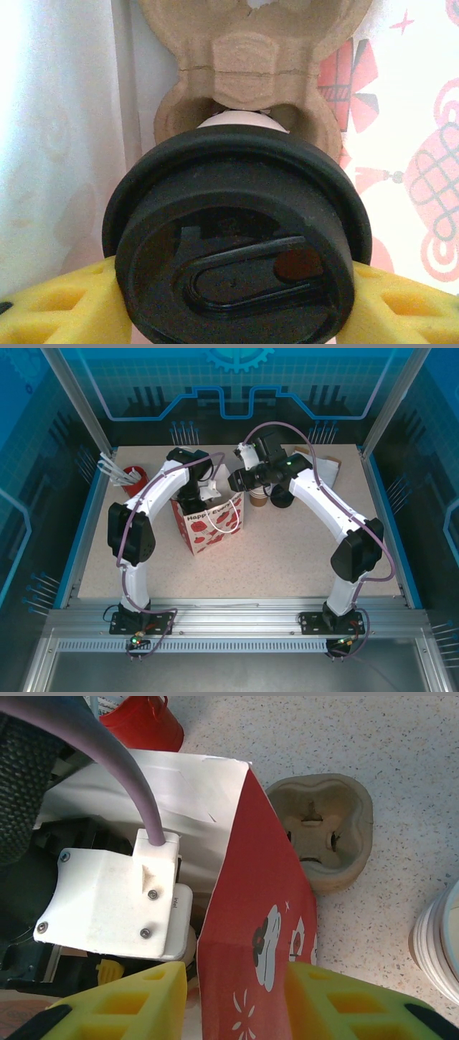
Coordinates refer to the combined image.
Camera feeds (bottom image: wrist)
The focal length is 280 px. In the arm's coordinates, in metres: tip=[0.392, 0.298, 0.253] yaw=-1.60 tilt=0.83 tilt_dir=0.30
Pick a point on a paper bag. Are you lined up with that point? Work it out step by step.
Paper bag: pixel (251, 882)
Going straight down, the gripper lands at: (234, 975)
Gap right in the image ≈ 0.005 m
Gap up in the image ≈ 0.032 m
Image right, in the arm's axes = (cos(yaw), sin(yaw)) = (cos(-1.60), sin(-1.60)) = (-0.029, -1.000)
Image up, in the arm's axes = (-sin(yaw), cos(yaw)) = (1.000, -0.029)
Move = gap right * image right + gap up * image up = 0.005 * (-0.029, -1.000) + 0.032 * (1.000, -0.029) = (0.032, -0.006) m
Goal = tip + move = (0.392, 0.298) + (0.032, -0.006) = (0.424, 0.292) m
Length of the move = sqrt(0.032^2 + (-0.006)^2) = 0.033 m
Lined up (within 0.02 m)? 0.033 >= 0.02, so no
